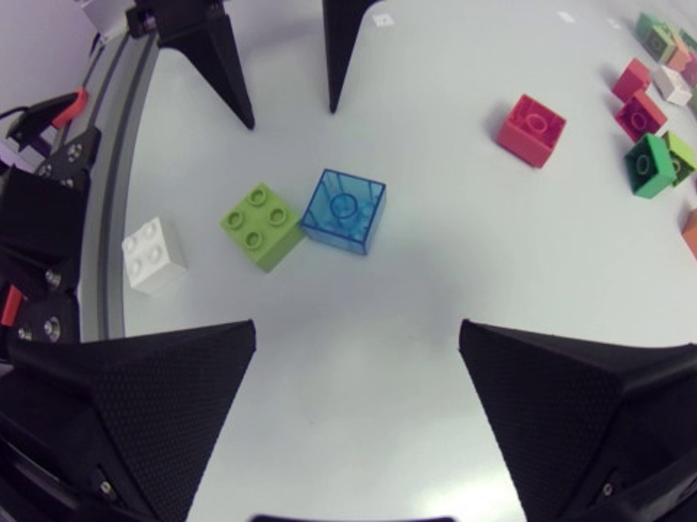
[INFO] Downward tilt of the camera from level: 73°
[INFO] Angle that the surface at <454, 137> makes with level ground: 0°
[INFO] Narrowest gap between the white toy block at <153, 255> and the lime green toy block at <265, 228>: 0.033 m
